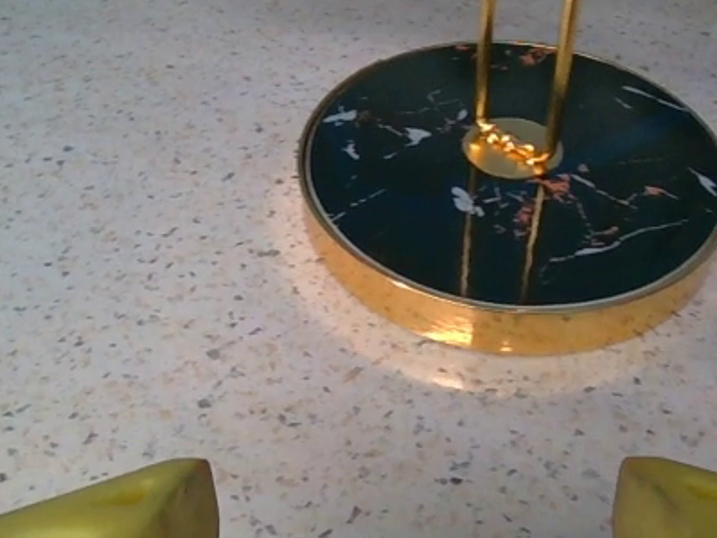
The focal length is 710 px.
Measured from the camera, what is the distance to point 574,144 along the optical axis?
24.9 cm

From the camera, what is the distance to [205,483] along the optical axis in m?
0.093

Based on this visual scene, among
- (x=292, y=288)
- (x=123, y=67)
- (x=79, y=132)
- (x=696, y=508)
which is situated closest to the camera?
(x=696, y=508)

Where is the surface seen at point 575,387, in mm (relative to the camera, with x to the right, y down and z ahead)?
(64, 35, 204)

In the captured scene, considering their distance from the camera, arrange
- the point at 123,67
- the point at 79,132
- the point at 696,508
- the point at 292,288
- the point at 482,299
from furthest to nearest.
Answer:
the point at 123,67, the point at 79,132, the point at 292,288, the point at 482,299, the point at 696,508

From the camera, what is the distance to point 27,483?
0.634ft

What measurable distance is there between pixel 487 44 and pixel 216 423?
147mm

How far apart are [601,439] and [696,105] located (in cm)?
17.8

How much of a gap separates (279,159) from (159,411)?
4.60 inches

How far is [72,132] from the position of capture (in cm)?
30.1

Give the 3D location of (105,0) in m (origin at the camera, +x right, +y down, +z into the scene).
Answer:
(-0.139, -0.147, 0.386)

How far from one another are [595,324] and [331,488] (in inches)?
3.46

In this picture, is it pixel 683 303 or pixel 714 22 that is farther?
pixel 714 22

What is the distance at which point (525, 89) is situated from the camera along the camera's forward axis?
274 millimetres

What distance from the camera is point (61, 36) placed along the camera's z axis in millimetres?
360

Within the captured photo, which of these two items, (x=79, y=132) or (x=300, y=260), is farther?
(x=79, y=132)

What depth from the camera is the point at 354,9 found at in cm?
36.9

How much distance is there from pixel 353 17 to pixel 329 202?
168 millimetres

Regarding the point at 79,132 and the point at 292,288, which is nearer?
the point at 292,288

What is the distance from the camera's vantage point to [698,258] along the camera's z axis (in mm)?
209

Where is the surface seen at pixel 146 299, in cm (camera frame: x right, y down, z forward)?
(-6.9, 1.0, 23.6)

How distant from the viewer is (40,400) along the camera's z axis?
0.211 metres

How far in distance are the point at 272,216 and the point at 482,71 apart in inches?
3.61
